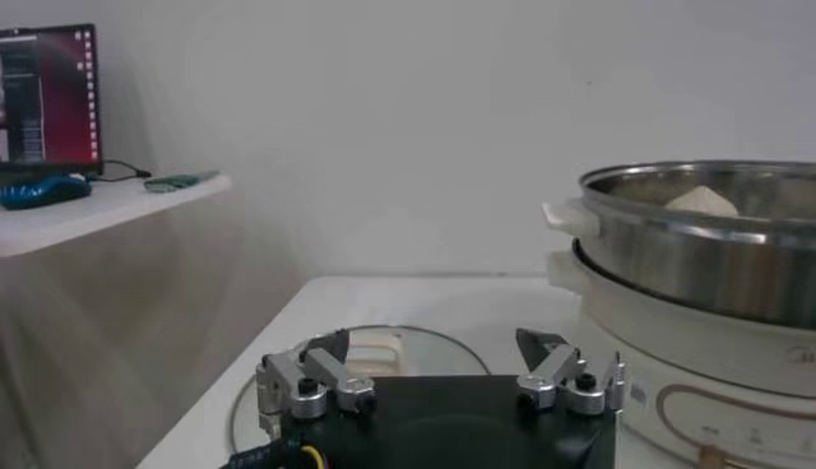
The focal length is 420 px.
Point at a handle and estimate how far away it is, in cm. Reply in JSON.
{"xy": [570, 218], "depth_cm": 38.6}
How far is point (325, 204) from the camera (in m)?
0.77
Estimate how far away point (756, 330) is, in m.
0.28
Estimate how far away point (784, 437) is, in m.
0.29
